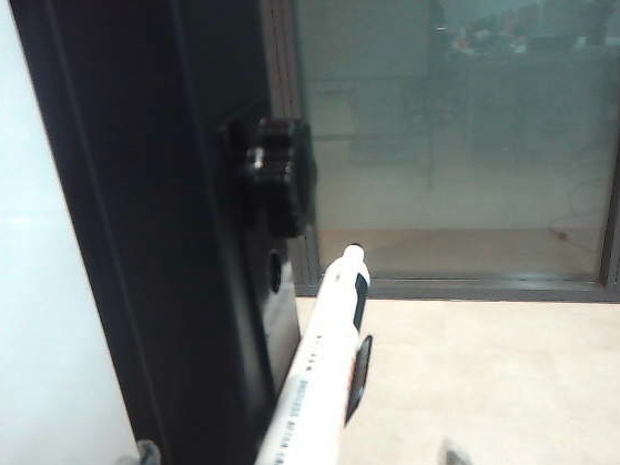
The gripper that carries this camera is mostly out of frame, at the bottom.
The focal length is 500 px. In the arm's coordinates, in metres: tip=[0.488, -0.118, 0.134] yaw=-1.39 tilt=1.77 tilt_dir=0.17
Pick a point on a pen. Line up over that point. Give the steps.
Pen: pixel (310, 412)
Spot straight below the gripper: (300, 461)
Gap right in the image: about 0.002 m
Gap up in the image: about 0.005 m
Image right, in the arm's axes = (cos(yaw), sin(yaw)) = (cos(-1.39), sin(-1.39)) = (0.180, -0.984)
Image up, in the arm's axes = (-sin(yaw), cos(yaw)) = (0.984, 0.180)
Move = gap right * image right + gap up * image up = 0.002 * (0.180, -0.984) + 0.005 * (0.984, 0.180) = (0.005, -0.001) m
Goal = tip + move = (0.488, -0.118) + (0.005, -0.001) = (0.493, -0.119) m
Distance to move = sqrt(0.005^2 + (-0.001)^2) = 0.005 m
Lined up to begin with (within 0.02 m)? 0.005 < 0.02, so yes
